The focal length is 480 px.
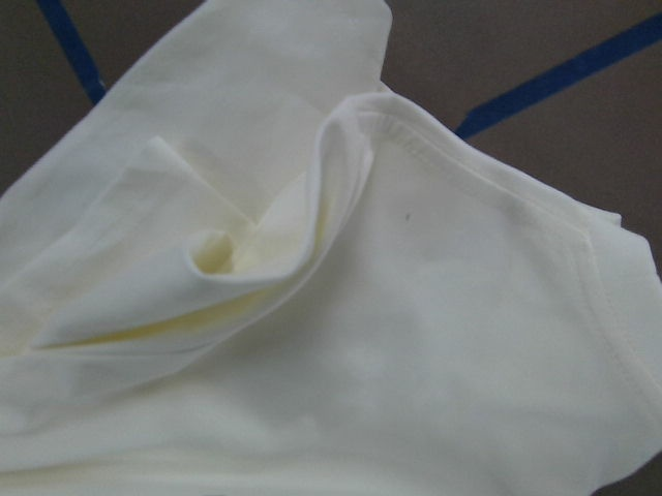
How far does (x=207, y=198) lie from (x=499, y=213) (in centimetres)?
12.4

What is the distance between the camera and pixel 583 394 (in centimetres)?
20.8

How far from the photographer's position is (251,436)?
0.234m

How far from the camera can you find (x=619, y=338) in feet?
0.673

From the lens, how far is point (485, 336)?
0.707 feet

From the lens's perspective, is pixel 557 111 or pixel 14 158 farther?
pixel 14 158

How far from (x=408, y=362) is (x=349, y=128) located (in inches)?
4.34

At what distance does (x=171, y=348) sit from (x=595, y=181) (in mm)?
201

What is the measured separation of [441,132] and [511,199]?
40 mm

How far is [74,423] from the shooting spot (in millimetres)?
236

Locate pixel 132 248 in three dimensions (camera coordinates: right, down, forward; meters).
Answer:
(-0.090, 0.001, 0.215)

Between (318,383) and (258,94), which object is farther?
(318,383)

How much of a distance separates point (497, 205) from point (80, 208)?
0.186m

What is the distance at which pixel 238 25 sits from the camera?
0.197 m

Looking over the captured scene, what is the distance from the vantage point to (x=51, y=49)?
0.698 feet

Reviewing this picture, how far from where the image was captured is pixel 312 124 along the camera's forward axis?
0.198 meters

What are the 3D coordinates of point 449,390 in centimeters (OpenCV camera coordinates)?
(5.4, 6.7, 22.2)

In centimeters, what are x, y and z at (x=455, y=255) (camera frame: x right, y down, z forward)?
(5.5, 0.4, 21.3)

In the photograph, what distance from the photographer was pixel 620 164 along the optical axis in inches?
7.71

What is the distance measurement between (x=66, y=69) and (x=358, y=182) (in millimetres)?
140

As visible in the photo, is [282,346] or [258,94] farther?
[282,346]
